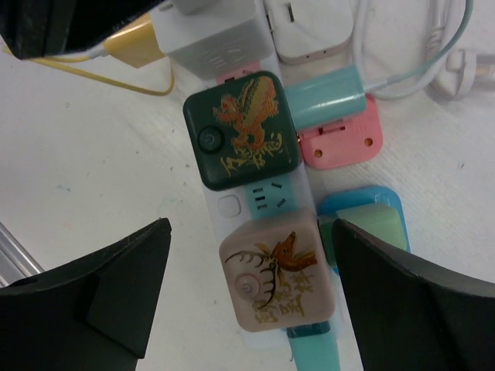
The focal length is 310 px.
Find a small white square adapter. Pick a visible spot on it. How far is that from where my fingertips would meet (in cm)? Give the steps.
Where the fingertips would meet: at (250, 227), depth: about 14.9 cm
Small white square adapter: at (222, 38), depth: about 17.3 cm
Forward = object depth - fingertip depth = 17.3 - 14.9 = 2.4 cm
Right of the fingertips: about -1.6 cm
Down from the fingertips: about -10.5 cm
Straight-line distance = sqrt(forward^2 + right^2 + down^2) = sqrt(2.4^2 + (-1.6)^2 + (-10.5)^2) = 10.9 cm
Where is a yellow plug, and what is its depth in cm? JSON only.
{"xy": [133, 45], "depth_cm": 18.9}
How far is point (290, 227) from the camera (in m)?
0.16
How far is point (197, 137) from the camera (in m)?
0.17
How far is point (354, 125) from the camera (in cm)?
21.6
